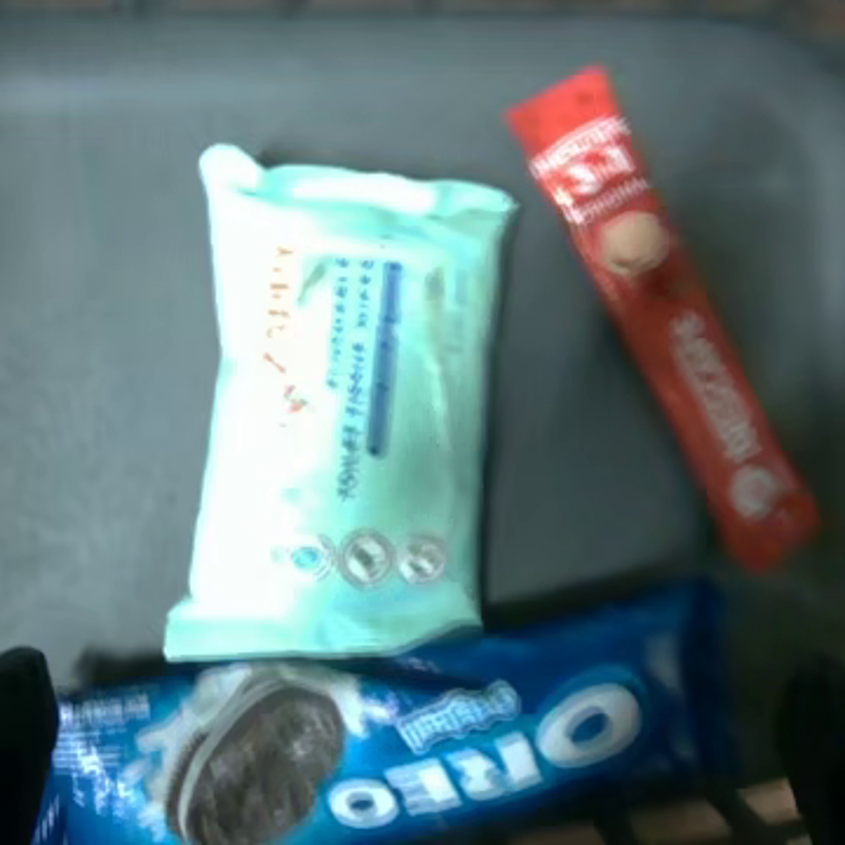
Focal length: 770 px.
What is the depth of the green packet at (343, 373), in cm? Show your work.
True size ≈ 12.6 cm
Edges: (323, 653), (358, 173)
Apparent size = √((358 - 323)² + (653 - 173)²) = 481 px
Distance from the camera = focal length × true size / apparent size = 770 × 12.6 / 481 = 20.2 cm
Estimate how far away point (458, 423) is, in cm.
20.3
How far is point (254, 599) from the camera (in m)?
0.196
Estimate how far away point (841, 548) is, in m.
0.242
